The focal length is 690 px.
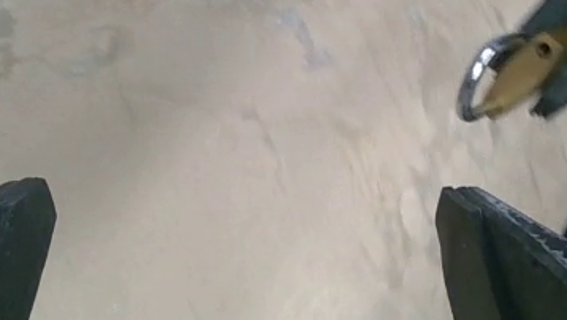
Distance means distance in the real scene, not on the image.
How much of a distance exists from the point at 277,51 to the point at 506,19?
247 mm

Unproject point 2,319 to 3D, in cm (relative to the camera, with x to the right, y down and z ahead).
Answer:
(-5.0, 2.8, 12.5)

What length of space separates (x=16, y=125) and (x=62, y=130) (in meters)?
0.027

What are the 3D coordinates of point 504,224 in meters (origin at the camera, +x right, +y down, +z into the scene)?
(0.036, 0.010, 0.114)

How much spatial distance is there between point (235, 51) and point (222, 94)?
0.036 m

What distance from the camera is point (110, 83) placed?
43.8 cm

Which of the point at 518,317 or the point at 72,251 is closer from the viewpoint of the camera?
the point at 518,317

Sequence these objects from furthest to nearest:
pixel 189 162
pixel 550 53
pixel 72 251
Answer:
pixel 189 162 > pixel 72 251 > pixel 550 53

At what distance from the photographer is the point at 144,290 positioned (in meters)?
0.411

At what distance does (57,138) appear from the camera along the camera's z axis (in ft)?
1.356

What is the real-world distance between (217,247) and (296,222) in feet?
0.197

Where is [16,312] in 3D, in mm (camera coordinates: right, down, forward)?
(-51, 29, 132)

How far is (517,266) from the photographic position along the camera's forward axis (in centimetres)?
10.5

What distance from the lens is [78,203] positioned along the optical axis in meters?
0.408

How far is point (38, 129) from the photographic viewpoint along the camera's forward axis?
410 mm

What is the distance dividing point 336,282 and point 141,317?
13.3 cm

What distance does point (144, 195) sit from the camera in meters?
0.427

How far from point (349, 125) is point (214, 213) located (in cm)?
12.9

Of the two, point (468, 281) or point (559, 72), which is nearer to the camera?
point (468, 281)

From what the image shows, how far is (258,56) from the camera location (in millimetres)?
493

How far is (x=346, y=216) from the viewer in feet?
1.593

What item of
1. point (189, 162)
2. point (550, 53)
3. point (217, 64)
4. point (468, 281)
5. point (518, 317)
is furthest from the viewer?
point (217, 64)

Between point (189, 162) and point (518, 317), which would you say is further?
point (189, 162)
